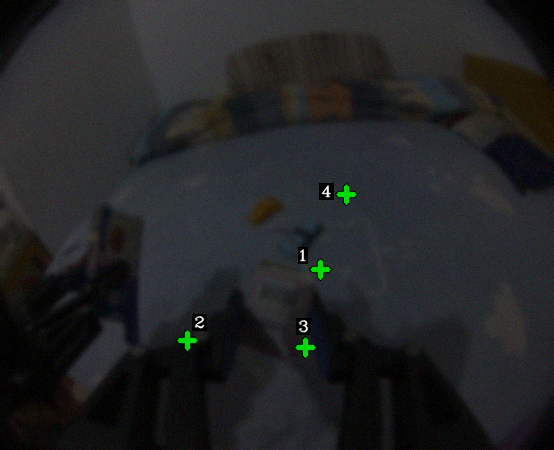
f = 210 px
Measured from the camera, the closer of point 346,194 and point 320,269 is point 320,269.
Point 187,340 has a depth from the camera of 3.0 in.
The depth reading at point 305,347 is 7.2 in.
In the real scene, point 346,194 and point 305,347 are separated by 10.0 in, point to point.
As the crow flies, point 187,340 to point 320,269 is 7.5 in.
